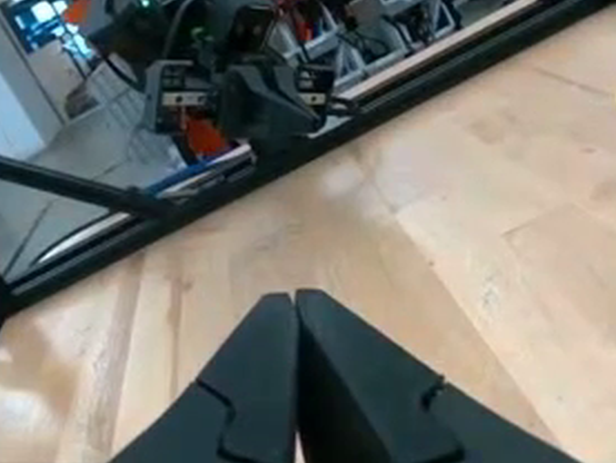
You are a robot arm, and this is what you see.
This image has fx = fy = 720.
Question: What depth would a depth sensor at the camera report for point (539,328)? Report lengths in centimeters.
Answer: 38.8cm

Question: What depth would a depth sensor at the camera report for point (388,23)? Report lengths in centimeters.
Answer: 245.2cm

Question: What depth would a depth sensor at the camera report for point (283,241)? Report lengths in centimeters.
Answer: 62.6cm

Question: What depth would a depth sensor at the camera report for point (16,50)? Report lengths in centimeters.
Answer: 483.5cm

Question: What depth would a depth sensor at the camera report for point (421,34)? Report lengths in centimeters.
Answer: 243.4cm

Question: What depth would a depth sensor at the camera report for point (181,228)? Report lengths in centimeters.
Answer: 78.6cm

